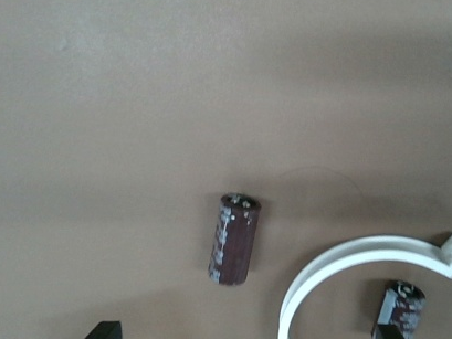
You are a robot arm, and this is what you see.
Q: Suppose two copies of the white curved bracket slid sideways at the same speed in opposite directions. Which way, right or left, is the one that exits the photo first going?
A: Right.
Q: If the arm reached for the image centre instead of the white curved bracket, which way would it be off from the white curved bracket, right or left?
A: Left.
